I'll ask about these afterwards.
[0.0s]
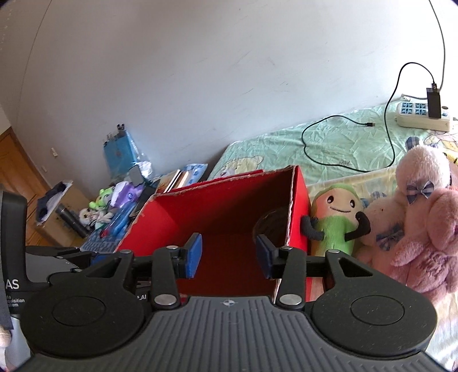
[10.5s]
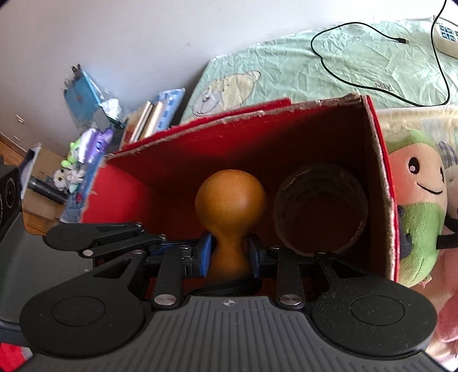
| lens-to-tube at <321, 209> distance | 0.206 meters. |
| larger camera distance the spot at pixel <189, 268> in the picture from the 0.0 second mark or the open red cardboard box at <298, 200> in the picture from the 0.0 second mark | The open red cardboard box at <298, 200> in the picture from the 0.0 second mark. |
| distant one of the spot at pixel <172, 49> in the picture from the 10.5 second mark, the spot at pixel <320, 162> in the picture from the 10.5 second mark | The spot at pixel <172, 49> in the picture from the 10.5 second mark. |
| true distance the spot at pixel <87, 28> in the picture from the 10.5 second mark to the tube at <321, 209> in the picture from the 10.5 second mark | 0.779 meters. |
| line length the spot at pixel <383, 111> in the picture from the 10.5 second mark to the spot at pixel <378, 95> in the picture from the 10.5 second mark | 0.038 meters. |
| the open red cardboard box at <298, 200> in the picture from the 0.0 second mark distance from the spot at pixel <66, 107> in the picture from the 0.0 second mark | 1.343 meters. |
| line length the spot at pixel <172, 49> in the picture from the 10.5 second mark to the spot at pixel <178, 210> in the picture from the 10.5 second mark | 0.477 meters. |
